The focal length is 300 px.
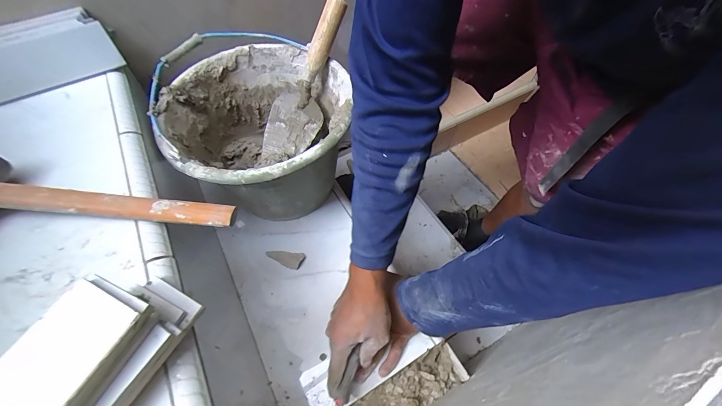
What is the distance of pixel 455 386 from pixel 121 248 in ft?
1.56

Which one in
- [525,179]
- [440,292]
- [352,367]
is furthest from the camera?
[525,179]

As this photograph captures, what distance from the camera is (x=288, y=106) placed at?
550 millimetres

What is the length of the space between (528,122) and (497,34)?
0.735 ft

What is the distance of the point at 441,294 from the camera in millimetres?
330

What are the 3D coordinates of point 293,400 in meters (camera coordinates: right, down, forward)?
(-0.096, 0.282, 0.434)

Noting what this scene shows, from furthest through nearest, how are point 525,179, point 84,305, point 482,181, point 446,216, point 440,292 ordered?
point 482,181 → point 446,216 → point 525,179 → point 440,292 → point 84,305

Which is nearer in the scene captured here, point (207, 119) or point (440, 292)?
point (440, 292)

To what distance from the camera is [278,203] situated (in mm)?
522

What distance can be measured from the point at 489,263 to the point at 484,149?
1126 mm

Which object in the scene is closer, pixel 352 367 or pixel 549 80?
pixel 352 367

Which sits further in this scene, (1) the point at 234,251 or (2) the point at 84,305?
(1) the point at 234,251

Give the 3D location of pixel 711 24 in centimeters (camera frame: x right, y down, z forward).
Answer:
(19.1, -9.7, 16.6)

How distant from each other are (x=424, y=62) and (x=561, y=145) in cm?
37.7

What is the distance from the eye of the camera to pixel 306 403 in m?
0.43

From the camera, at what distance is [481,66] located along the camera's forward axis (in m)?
0.52

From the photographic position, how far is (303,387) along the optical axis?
44.3cm

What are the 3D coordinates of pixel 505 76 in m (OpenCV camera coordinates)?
(0.276, -0.241, 0.580)

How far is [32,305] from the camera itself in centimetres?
27.7

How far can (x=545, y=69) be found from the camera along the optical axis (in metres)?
0.43

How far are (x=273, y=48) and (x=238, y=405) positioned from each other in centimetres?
56.7

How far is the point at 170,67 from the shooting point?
1.650 feet

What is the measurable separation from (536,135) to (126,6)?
2.374 feet
